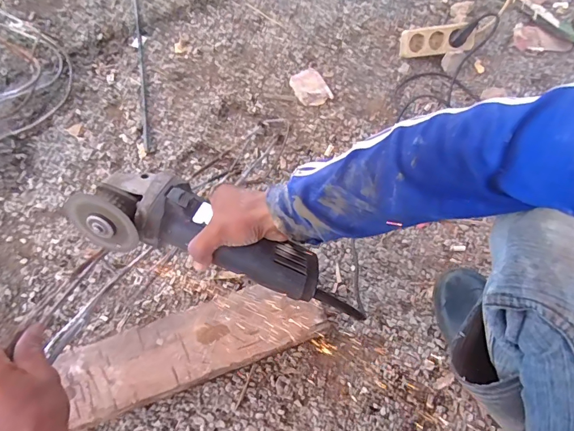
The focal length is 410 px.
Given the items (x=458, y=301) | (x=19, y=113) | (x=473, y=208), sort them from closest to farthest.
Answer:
1. (x=473, y=208)
2. (x=458, y=301)
3. (x=19, y=113)

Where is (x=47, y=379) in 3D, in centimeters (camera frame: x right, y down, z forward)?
(-19.5, 13.4, 33.3)

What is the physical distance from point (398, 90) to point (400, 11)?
0.255 metres

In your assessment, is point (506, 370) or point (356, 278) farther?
point (356, 278)

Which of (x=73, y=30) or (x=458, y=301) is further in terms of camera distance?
(x=73, y=30)

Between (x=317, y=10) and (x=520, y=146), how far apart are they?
81.5 cm

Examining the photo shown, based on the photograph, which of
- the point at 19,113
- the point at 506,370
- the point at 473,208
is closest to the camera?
the point at 473,208

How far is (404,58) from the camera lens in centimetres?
89.0

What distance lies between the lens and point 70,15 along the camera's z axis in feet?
3.002

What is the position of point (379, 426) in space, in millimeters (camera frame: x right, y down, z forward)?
(131, 297, 571)

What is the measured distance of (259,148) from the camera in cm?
78.5

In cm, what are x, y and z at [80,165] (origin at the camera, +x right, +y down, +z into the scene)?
(-38.2, -9.3, 75.2)

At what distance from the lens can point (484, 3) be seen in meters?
1.018

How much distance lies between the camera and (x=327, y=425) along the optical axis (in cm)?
56.8

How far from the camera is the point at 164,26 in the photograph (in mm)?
907

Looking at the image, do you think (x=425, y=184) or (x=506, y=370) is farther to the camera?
(x=506, y=370)

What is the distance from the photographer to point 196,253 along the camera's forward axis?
0.423 meters

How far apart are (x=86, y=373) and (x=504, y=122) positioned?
55.6cm

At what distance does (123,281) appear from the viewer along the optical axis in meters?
0.652

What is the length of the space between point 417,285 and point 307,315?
8.20 inches

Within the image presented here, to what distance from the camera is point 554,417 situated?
298mm

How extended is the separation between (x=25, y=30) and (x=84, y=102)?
0.747 ft

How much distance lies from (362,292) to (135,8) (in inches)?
31.81
